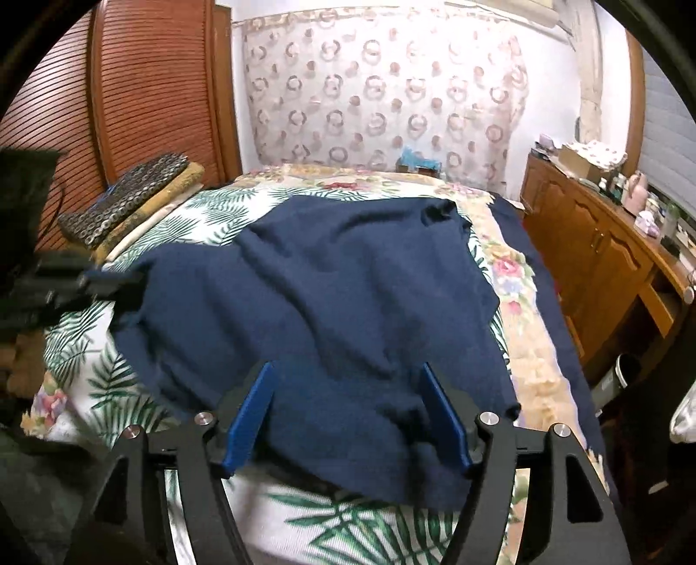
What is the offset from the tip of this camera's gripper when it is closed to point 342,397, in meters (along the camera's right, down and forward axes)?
(-0.002, 0.017, 0.013)

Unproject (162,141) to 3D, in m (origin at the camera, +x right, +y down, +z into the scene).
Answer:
(-0.784, -0.687, 0.827)

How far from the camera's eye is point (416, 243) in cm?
25.3

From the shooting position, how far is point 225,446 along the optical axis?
0.062 meters

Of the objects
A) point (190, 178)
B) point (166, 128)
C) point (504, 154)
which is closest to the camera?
point (190, 178)

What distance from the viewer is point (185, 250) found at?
16.2 centimetres

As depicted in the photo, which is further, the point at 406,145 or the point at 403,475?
the point at 406,145

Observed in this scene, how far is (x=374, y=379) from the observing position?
0.153 metres

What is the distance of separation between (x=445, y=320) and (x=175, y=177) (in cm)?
55.8

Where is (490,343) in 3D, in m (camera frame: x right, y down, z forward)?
(0.098, 0.029, 0.162)

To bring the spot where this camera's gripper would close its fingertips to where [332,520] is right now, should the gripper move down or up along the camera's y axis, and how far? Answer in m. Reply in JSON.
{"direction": "down", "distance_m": 0.080}

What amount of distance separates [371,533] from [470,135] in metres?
2.215

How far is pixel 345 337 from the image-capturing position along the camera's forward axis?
16.7 cm

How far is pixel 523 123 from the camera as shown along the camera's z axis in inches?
54.61

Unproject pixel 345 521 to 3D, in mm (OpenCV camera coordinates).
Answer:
(1, 117, 108)

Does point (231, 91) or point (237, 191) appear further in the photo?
point (231, 91)

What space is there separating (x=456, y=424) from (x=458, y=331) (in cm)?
10.6

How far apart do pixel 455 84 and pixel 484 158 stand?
0.616m

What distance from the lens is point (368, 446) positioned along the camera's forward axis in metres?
0.119

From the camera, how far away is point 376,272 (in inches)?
8.69

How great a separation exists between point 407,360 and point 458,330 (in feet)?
0.135

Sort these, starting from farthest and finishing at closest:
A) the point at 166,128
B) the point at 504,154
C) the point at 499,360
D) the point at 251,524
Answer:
the point at 504,154, the point at 166,128, the point at 499,360, the point at 251,524

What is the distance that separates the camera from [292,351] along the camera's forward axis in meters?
0.156

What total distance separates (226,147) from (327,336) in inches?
62.23

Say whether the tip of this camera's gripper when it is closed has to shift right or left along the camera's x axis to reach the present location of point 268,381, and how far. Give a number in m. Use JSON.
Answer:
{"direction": "left", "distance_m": 0.031}

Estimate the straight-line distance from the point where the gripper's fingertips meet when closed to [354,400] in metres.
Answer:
0.023

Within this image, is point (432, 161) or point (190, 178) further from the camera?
point (432, 161)
